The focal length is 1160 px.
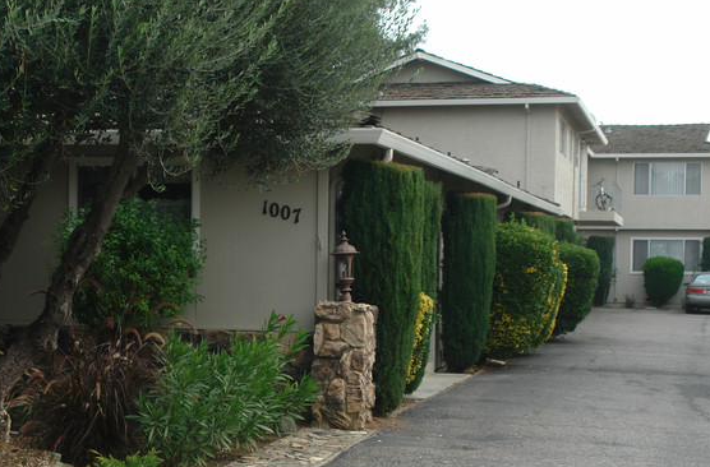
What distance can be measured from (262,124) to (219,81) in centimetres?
121

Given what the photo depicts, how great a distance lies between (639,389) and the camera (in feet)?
53.6

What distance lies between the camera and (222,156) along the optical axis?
10486 millimetres

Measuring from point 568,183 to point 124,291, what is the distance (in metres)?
21.4

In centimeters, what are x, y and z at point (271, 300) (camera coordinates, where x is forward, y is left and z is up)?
(1258, 91, -73)

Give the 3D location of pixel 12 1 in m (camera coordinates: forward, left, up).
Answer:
(7.18, 2.15, 1.46)

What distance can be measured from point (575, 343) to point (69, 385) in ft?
51.6

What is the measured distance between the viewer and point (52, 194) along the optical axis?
12531 mm

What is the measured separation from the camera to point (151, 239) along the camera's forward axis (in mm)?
11614

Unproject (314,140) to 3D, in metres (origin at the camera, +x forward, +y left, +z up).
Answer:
(10.42, 0.37, 0.82)

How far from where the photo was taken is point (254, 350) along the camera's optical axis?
10844mm

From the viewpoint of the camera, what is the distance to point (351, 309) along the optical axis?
1199 cm

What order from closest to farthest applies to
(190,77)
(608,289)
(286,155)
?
1. (190,77)
2. (286,155)
3. (608,289)

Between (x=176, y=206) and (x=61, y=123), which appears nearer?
(x=61, y=123)

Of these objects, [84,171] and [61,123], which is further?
[84,171]

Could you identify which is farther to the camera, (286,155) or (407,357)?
(407,357)

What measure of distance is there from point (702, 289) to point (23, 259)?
2852cm

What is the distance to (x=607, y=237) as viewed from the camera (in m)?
38.8

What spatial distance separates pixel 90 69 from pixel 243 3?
4.30 ft

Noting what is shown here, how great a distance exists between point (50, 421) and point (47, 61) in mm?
3862

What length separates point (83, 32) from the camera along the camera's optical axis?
780 cm

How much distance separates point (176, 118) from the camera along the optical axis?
815cm

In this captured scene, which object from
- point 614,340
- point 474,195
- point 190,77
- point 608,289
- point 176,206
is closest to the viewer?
point 190,77
